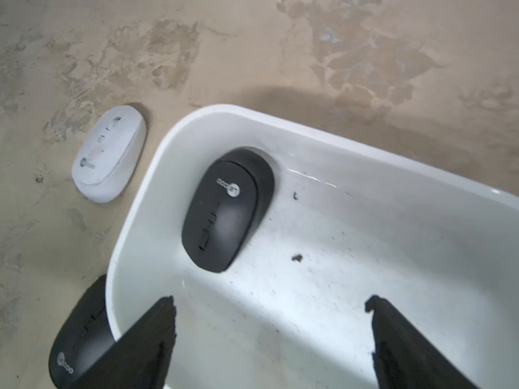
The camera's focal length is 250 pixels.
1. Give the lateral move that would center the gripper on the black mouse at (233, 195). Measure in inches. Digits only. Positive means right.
-1.2
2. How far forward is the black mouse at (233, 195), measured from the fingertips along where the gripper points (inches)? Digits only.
4.1
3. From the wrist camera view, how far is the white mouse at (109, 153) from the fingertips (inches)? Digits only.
9.1
